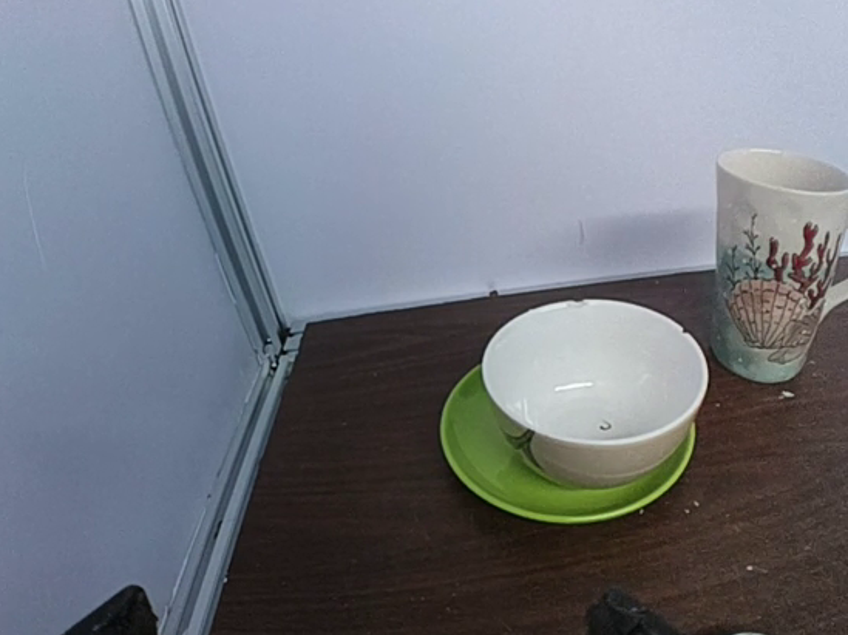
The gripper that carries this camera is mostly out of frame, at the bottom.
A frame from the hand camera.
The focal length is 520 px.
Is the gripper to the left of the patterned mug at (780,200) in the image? Yep
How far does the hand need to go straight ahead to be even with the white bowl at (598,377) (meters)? 0.198 meters forward.
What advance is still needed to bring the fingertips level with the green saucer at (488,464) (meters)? Roughly 0.170 meters.
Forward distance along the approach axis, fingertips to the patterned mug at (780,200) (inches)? The patterned mug at (780,200): 6.6 inches.
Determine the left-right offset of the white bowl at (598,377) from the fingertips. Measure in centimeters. Just about 13.6 centimeters right.
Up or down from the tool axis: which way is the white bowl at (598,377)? It's down.
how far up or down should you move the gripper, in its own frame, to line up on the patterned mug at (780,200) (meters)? Go 0.076 meters up.
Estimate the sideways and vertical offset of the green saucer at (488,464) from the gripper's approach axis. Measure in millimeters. Go 66 millimeters right and 86 millimeters down.
